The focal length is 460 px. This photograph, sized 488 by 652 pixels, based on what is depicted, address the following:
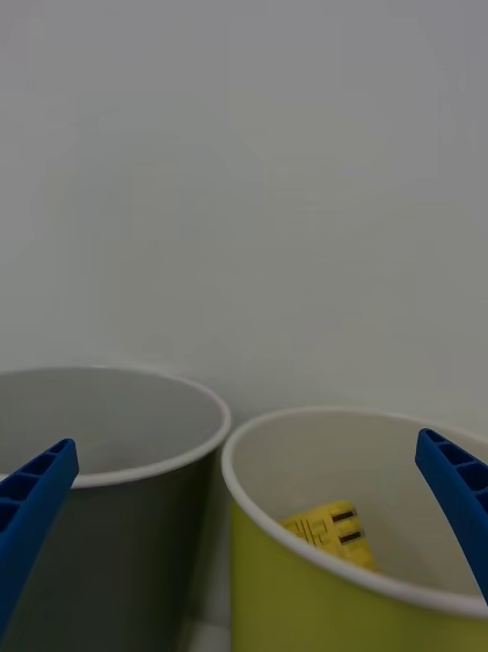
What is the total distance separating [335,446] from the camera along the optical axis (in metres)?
0.343

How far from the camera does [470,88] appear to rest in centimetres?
30.1

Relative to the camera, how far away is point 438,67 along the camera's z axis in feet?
0.998

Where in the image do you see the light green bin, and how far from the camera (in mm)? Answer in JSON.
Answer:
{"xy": [354, 605], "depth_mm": 177}

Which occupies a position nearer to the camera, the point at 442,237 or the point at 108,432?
the point at 442,237

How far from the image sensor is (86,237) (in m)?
0.388

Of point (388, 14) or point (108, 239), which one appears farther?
point (108, 239)

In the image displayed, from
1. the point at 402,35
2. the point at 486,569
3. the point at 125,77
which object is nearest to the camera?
the point at 486,569

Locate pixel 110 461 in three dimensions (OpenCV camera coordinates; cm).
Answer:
(-11.2, 11.4, 38.5)

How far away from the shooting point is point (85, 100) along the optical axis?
0.372 meters

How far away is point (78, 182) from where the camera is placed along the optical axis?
0.383 meters

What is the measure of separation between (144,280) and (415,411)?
23.9 cm

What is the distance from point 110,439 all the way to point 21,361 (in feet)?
0.388

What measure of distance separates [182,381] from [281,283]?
115 mm

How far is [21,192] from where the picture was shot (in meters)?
0.396

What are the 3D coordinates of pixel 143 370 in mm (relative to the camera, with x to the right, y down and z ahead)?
(-86, 38, 391)

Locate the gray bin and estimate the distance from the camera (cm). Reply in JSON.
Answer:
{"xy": [87, 545], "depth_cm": 23.1}

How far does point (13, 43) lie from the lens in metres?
0.380

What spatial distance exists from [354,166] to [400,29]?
9.6 centimetres
